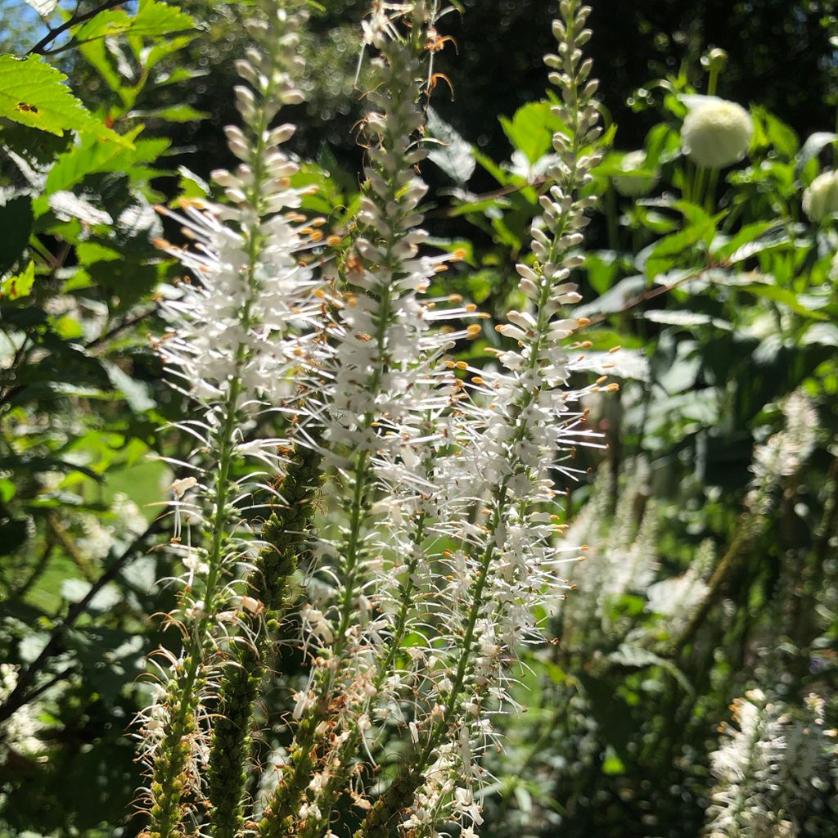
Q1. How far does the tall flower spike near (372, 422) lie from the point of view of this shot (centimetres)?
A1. Roughly 36.3 cm from the viewpoint.

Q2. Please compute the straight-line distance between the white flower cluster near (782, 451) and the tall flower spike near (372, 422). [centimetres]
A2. About 35.4 cm.

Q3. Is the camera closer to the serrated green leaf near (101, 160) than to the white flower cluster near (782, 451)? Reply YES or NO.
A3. YES

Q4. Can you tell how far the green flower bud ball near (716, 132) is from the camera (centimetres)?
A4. Close to 65.6 cm.

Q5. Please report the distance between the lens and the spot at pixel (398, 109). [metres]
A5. Maybe 0.354 m.

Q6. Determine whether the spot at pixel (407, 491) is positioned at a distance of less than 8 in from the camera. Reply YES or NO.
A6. NO

